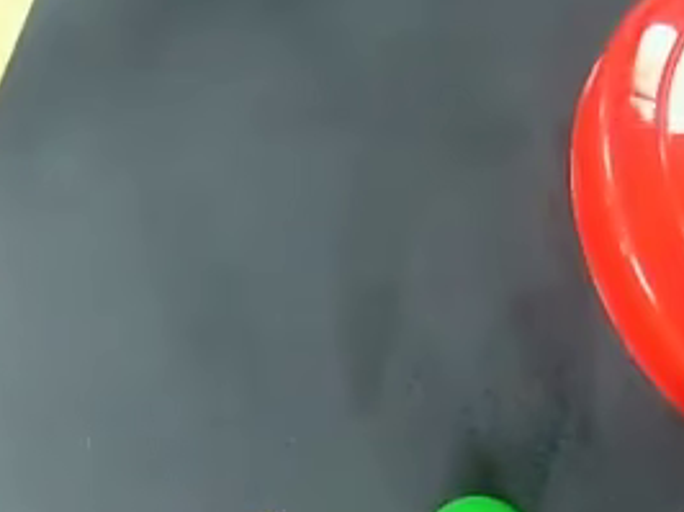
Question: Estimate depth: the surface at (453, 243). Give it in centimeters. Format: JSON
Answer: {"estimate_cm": 14.6}

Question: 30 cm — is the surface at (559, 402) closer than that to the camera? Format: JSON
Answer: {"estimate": true}

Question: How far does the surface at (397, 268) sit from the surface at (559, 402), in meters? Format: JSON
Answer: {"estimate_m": 0.057}

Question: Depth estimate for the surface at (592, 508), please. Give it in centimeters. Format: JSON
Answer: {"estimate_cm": 11.7}

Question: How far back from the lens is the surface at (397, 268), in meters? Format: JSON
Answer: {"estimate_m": 0.150}

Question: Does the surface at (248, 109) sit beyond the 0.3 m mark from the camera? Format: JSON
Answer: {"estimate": false}

